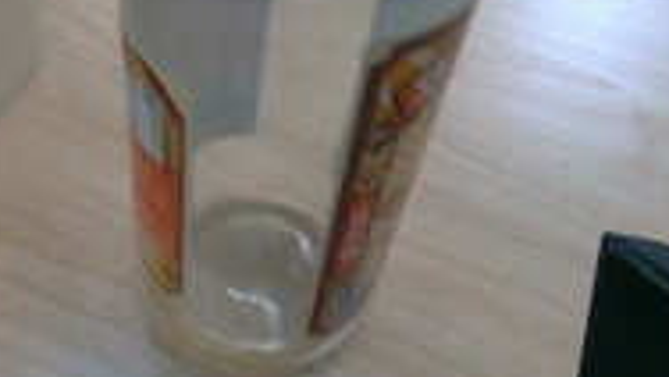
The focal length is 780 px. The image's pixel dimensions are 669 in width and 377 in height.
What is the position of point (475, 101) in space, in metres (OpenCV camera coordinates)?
(0.046, -0.029, 0.277)

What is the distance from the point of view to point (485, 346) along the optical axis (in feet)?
0.701

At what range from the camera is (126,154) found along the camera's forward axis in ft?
0.783

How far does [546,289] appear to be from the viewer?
22.9 cm

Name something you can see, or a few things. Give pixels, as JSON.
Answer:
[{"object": "clear glass bottle", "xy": [297, 94]}]

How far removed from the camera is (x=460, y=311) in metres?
0.220

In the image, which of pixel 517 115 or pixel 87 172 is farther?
pixel 517 115

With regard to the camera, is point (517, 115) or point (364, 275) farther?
point (517, 115)

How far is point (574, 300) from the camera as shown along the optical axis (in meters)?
0.228

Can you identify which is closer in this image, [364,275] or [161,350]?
[364,275]

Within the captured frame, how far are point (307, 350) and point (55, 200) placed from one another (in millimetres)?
91

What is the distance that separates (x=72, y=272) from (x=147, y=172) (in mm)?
75

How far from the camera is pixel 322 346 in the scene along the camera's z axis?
0.191 metres

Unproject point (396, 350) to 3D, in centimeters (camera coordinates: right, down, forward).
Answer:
(1.6, 4.3, 20.9)

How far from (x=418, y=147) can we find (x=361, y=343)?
7.9 cm

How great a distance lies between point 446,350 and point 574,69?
0.131 meters

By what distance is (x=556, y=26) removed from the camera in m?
0.310

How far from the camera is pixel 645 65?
302 mm
